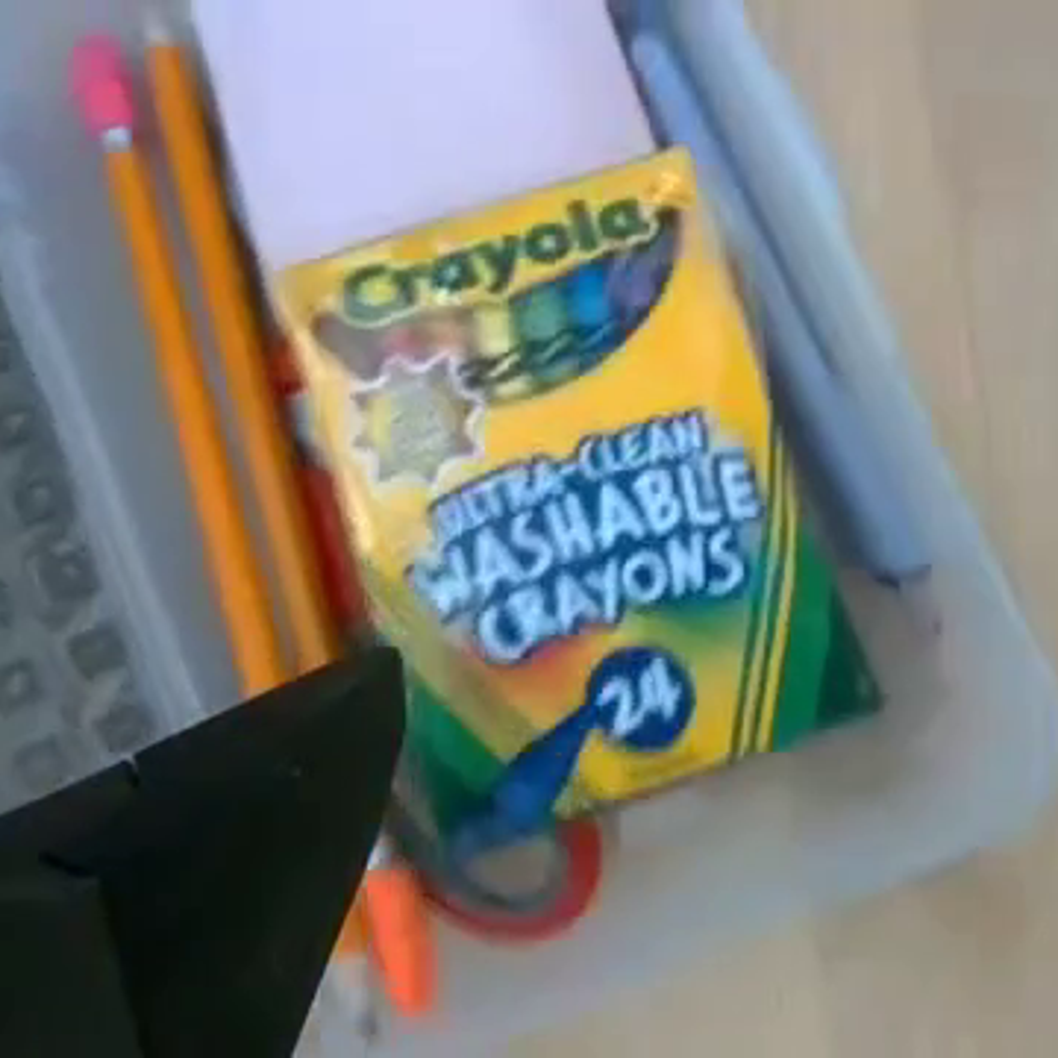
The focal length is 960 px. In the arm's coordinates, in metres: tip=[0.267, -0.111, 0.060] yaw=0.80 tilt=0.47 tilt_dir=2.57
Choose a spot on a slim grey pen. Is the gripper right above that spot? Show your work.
Slim grey pen: pixel (836, 442)
Where the gripper would land: (751, 682)
Gap right in the image ≈ 0.016 m
Gap up in the image ≈ 0.045 m
Image right, in the arm's axes = (cos(yaw), sin(yaw)) = (cos(0.80), sin(0.80)) = (0.697, 0.717)
Image up, in the arm's axes = (-sin(yaw), cos(yaw)) = (-0.717, 0.697)
Move = gap right × image right + gap up × image up = 0.016 × (0.697, 0.717) + 0.045 × (-0.717, 0.697) = (-0.021, 0.043) m
Goal = tip + move = (0.267, -0.111) + (-0.021, 0.043) = (0.246, -0.068) m
Length of the move = √((-0.021)² + 0.043²) = 0.048 m
Lined up (within 0.02 m)? 0.048 ≥ 0.02, so no
